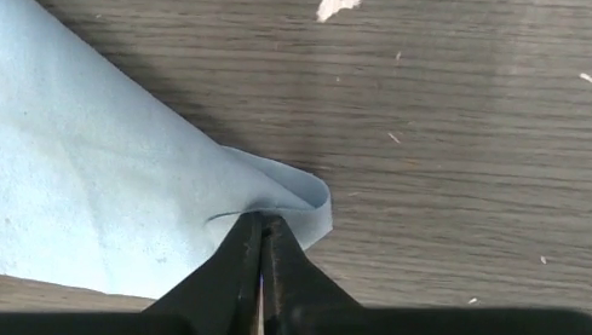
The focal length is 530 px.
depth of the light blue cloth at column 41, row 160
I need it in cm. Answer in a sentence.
The camera is separated from the light blue cloth at column 41, row 160 by 14.9 cm.
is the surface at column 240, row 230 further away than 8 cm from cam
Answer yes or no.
Yes.
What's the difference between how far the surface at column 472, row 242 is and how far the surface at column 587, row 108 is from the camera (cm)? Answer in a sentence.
How much farther the surface at column 472, row 242 is than the surface at column 587, row 108 from the camera: 2.0 cm.
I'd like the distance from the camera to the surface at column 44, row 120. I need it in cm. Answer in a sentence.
Measured from the camera, the surface at column 44, row 120 is 13.9 cm away.
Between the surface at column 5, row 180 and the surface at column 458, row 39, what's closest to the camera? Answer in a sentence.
In the depth comparison of the surface at column 5, row 180 and the surface at column 458, row 39, the closer one is the surface at column 458, row 39.
